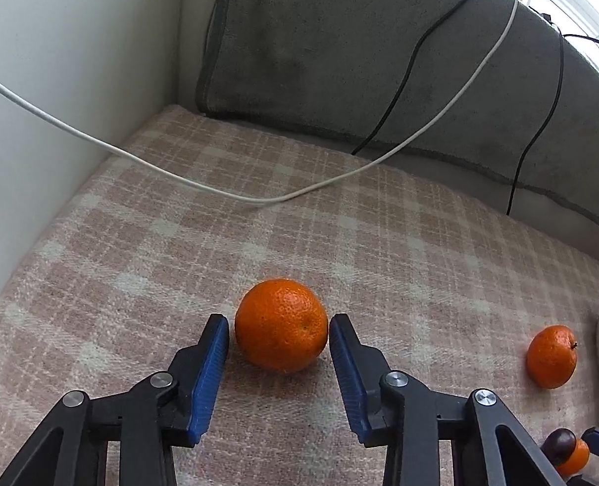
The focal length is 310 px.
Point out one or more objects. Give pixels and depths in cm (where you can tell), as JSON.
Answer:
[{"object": "white cable", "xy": [196, 185]}, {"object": "small mandarin", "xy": [281, 324], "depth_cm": 10.3}, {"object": "white wall", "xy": [13, 113]}]

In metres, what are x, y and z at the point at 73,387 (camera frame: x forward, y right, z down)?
(0.087, -0.089, 0.058)

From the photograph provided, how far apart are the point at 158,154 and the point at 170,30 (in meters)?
0.118

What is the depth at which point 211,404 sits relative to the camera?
0.081 metres

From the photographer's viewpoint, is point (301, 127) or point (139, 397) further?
point (301, 127)

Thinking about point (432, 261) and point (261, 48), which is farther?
point (261, 48)

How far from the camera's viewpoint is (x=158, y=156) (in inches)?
7.24

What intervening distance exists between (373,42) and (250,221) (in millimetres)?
177

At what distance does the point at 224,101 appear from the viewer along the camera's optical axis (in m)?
0.245

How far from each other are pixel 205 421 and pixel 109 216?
12.4 cm

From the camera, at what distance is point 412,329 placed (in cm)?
14.8

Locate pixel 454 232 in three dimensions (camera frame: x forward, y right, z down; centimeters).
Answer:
(20.9, 11.7, -0.8)

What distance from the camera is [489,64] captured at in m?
0.191

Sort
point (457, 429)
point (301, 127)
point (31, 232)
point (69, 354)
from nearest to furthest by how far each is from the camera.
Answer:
point (457, 429) → point (69, 354) → point (31, 232) → point (301, 127)

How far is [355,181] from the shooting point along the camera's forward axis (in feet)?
0.713

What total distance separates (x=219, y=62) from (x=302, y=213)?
0.158m

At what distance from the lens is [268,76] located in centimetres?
23.5

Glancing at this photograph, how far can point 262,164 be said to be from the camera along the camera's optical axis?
0.672ft
